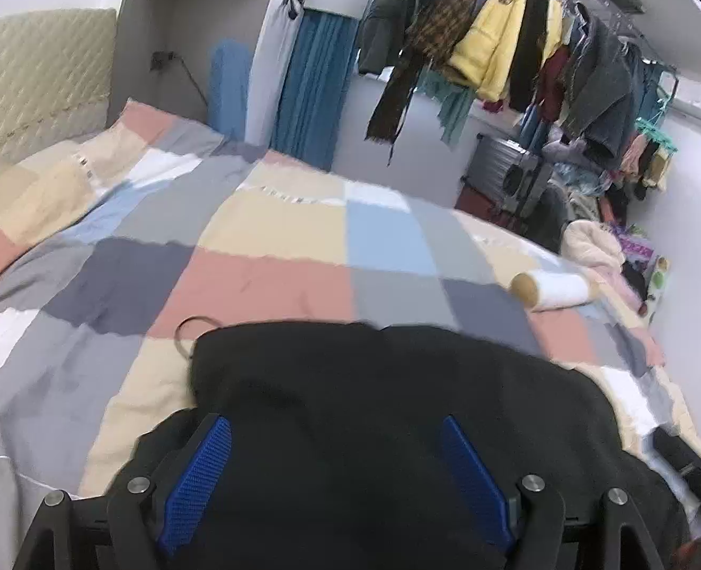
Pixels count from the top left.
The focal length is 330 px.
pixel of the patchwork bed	257,254
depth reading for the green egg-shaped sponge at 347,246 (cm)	Not found
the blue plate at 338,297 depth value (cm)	Blue plate not found
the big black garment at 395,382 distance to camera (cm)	20.3
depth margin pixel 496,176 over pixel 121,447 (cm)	166.0
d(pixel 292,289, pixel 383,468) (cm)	31.1
